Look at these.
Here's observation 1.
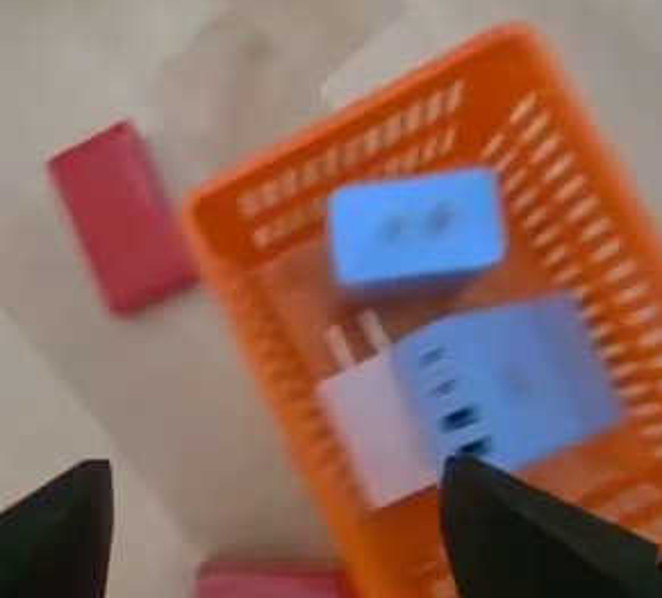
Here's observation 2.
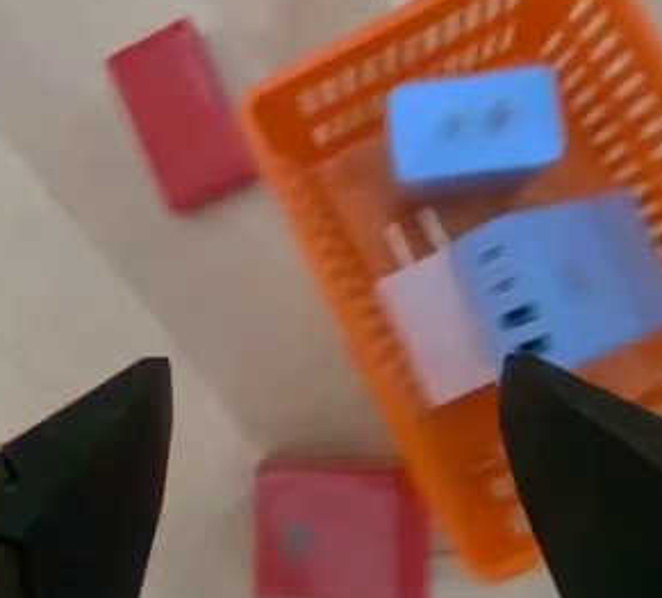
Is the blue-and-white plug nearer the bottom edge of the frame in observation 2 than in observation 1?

no

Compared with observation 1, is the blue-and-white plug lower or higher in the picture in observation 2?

higher

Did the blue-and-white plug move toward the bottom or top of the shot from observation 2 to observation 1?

bottom

